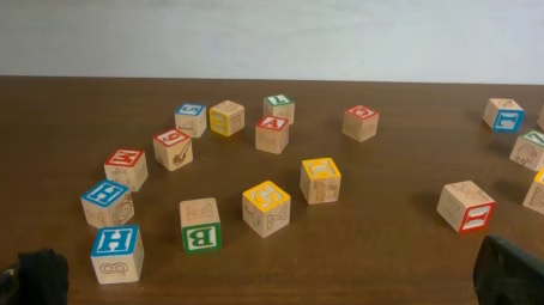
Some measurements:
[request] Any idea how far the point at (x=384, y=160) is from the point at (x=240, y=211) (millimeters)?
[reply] roughly 176 millimeters
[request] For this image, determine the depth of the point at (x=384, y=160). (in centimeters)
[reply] roughly 43.6 centimeters
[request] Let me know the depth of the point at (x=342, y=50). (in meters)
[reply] roughly 0.593 meters
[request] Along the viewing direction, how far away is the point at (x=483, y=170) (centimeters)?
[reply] roughly 42.5 centimeters
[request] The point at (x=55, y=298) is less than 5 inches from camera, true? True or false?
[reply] true
